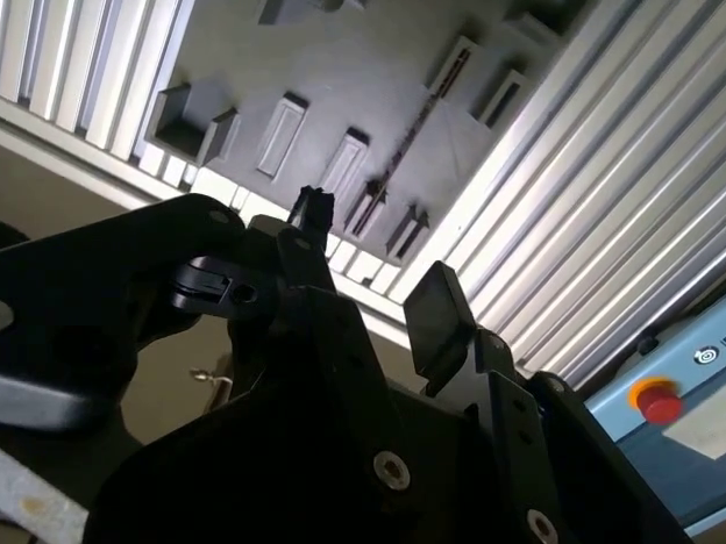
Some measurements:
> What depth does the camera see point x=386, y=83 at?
0.29 meters.
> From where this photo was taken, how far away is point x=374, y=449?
Roughly 0.07 meters from the viewpoint.
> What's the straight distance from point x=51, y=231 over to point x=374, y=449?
About 0.40 meters, straight-line.
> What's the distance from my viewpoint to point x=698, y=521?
I'd say 0.45 meters.
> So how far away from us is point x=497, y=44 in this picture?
0.28 meters.
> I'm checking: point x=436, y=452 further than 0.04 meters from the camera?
Yes
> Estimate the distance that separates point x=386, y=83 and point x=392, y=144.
About 0.04 meters apart.
